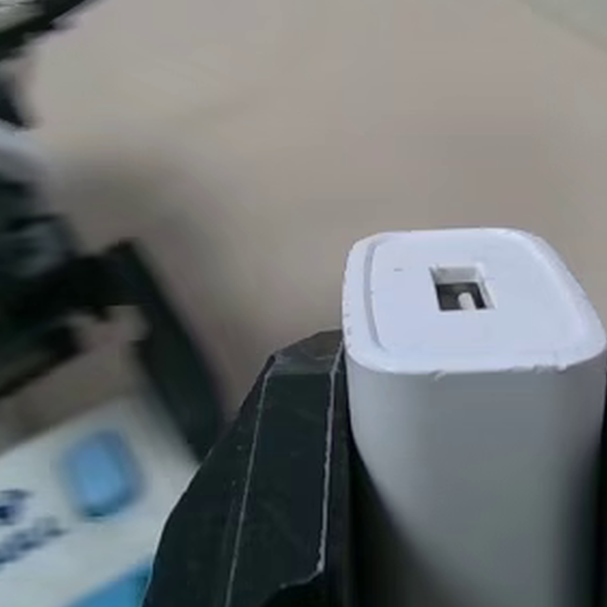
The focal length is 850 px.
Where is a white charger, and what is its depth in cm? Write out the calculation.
Pixel: (476, 345)
Opposite edges: (364, 495), (595, 495)
Size in pixels = 595 - 364 = 231 px
True size ~ 2.0 cm
Distance = focal length * true size / size in pixels = 850 * 2.0 / 231 = 7.4 cm
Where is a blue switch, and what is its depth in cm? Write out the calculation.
Pixel: (100, 463)
Opposite edges: (70, 489), (135, 460)
Size in pixels = sqrt((135 - 70)**2 + (489 - 460)**2) = 71 px
True size ~ 1.5 cm
Distance = focal length * true size / size in pixels = 850 * 1.5 / 71 = 18.0 cm
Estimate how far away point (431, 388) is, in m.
0.07
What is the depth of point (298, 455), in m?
0.07
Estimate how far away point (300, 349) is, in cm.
8.6
